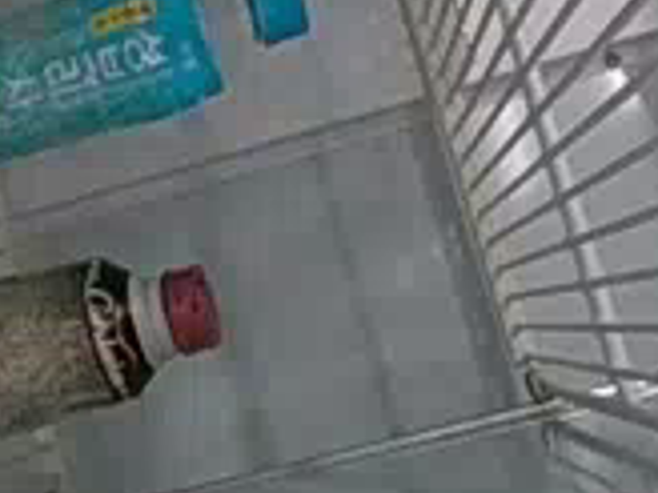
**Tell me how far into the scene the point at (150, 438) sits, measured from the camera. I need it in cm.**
51.5 centimetres

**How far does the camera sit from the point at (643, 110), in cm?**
53.5 centimetres

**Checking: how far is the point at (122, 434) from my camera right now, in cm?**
51.4 centimetres

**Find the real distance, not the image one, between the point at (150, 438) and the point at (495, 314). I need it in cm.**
21.6 centimetres

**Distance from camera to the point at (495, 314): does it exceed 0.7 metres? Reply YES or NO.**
NO

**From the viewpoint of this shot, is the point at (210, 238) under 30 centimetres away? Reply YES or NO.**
NO

